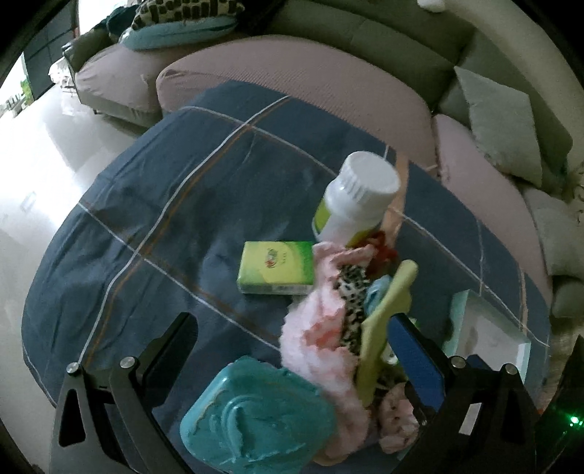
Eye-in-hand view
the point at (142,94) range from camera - 0.449 m
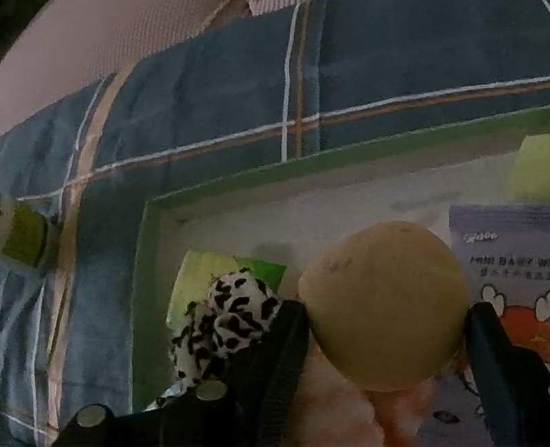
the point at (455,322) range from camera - 0.106 m
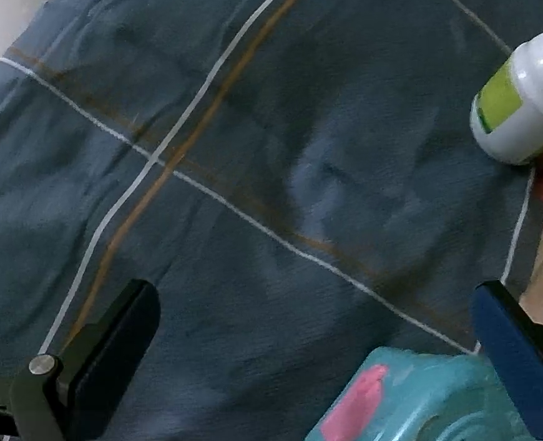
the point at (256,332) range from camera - 0.168 m
